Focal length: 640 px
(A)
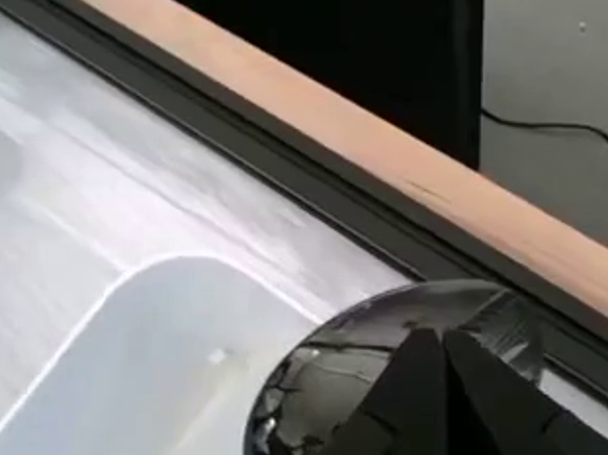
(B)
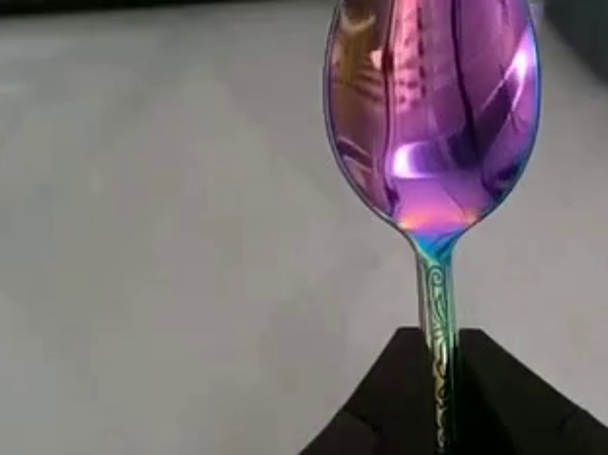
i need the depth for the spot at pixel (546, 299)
11.4 inches
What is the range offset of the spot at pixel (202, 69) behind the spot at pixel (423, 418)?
14.0 inches
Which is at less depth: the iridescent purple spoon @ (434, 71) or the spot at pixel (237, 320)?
The iridescent purple spoon @ (434, 71)
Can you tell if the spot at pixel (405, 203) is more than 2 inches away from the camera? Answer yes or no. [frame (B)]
Yes
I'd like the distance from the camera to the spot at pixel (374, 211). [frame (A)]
8.4 inches
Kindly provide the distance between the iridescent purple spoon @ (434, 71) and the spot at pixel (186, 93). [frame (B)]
13.1 inches
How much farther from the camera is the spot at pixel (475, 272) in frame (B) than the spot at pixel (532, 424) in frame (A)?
9.2 inches
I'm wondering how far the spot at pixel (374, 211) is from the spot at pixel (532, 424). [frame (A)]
5.8 inches
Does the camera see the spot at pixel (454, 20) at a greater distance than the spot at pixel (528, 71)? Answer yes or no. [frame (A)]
No
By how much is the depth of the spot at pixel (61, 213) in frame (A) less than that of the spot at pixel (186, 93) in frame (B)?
5.8 inches
